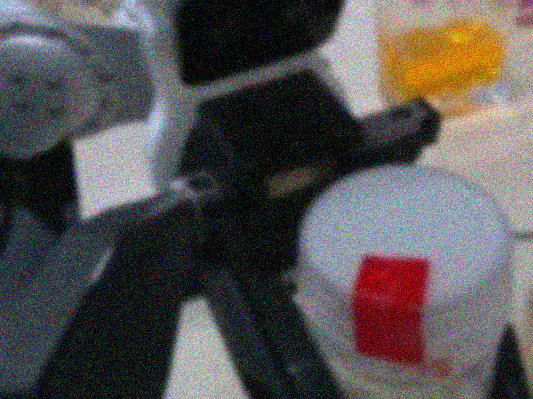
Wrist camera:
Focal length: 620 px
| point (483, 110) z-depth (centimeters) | 46 |
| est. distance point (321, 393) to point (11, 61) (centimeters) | 17 |
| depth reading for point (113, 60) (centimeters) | 24 |
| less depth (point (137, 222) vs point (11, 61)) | point (137, 222) |
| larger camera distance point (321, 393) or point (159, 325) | point (321, 393) |
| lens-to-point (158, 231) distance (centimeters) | 9 |
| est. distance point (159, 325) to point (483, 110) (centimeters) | 43 |
